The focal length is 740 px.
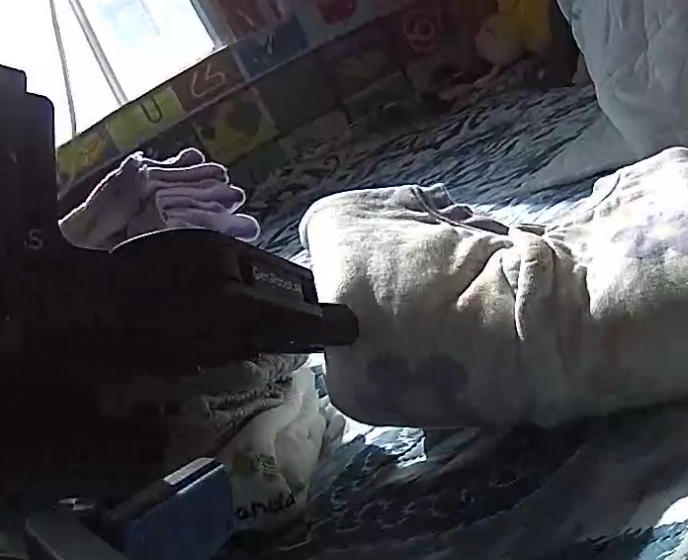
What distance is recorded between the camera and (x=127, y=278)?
0.674 feet

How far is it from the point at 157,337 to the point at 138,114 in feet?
5.257

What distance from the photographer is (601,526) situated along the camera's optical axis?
0.260 metres

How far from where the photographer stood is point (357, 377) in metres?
0.327

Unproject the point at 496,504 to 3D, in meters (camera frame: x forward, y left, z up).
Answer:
(0.313, -0.066, -0.100)

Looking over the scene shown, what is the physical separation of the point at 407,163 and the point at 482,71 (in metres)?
0.543

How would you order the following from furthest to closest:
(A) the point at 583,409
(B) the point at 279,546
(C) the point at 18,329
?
(B) the point at 279,546 → (A) the point at 583,409 → (C) the point at 18,329

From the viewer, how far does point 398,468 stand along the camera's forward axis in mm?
391

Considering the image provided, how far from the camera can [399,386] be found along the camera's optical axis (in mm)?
326

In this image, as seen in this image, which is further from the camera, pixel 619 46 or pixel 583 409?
pixel 619 46

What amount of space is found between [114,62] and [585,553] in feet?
5.687

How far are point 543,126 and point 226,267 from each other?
90.3 cm

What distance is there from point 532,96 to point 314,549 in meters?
1.131

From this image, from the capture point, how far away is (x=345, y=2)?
1.683 metres

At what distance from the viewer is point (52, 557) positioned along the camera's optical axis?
0.081 meters

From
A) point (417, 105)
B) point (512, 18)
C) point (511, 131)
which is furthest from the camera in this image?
point (417, 105)

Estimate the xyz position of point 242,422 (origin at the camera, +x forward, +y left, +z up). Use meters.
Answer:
(0.421, 0.060, -0.082)

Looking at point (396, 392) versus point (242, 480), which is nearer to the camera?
point (396, 392)

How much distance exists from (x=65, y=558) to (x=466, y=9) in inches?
71.99

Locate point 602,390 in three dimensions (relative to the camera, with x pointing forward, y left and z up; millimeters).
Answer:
(305, -112, -48)

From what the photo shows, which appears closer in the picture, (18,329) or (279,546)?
(18,329)

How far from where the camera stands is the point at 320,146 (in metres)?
1.803

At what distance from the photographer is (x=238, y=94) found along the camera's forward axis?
1.722m
